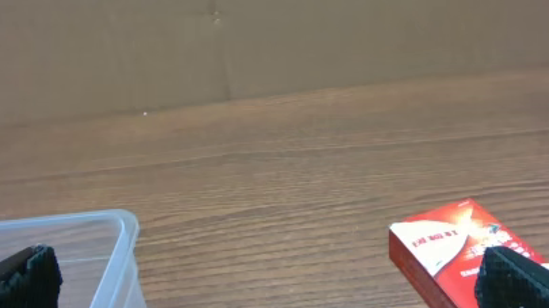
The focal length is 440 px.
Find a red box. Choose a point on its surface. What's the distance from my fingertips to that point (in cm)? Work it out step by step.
Where the fingertips would meet: pixel (260, 271), depth ≈ 9.5 cm
Red box: pixel (442, 239), depth ≈ 30.5 cm
Ahead = object depth − fingertip depth = 30.5 − 9.5 = 21.0 cm
Right of the fingertips ≈ 12.6 cm
Down from the fingertips ≈ 5.6 cm
Distance = √(ahead² + right² + down²) = √(21.0² + 12.6² + 5.6²) = 25.1 cm
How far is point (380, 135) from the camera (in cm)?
50.0
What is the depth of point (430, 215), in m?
0.328
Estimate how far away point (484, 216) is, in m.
0.317
